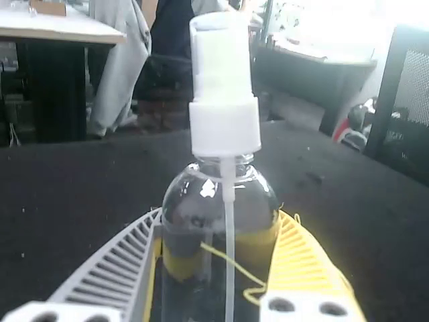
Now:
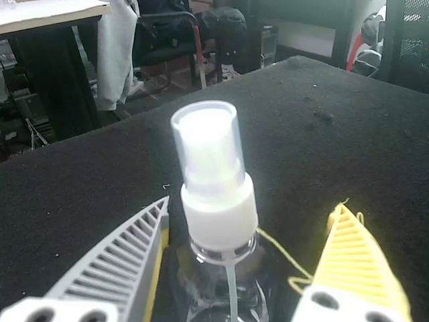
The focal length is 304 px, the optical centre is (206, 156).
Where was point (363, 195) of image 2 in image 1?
[348, 256]
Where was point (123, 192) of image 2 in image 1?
[108, 205]
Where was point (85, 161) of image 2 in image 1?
[74, 167]
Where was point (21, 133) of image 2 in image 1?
[1, 136]
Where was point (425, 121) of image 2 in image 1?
[408, 201]
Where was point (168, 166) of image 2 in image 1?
[159, 189]
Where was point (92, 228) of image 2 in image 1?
[69, 234]
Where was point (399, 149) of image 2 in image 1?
[383, 221]
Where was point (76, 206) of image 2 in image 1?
[55, 208]
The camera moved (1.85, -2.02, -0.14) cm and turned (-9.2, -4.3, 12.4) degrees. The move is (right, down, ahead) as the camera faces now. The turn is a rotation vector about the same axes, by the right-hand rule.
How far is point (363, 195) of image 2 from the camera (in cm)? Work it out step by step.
Match in image 1: (348, 256)
Lens distortion: small
Without the rotation = (348, 256) rotated by (9.2, 4.3, -12.4) degrees = (385, 172)
Parallax in y = 172 − 195 = -23 px
Pixels from centre = 172 − 156 = 16 px
Depth = (focal length × move down − pixels from centre × move ahead) ÷ parallax = (304 × (-2.02) − 16 × (-0.14)) ÷ (-23) = (-614.08 − (-2.24)) ÷ (-23) = -611.84 ÷ (-23) = 26.6 cm
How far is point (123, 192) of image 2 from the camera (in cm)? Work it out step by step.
Match in image 1: (108, 205)
Lens distortion: small
Without the rotation = (108, 205) rotated by (9.2, 4.3, -12.4) degrees = (141, 172)
Parallax in y = 172 − 192 = -20 px
Pixels from centre = 172 − 156 = 16 px
Depth = (focal length × move down − pixels from centre × move ahead) ÷ parallax = (304 × (-2.02) − 16 × (-0.14)) ÷ (-20) = (-614.08 − (-2.24)) ÷ (-20) = -611.84 ÷ (-20) = 30.6 cm
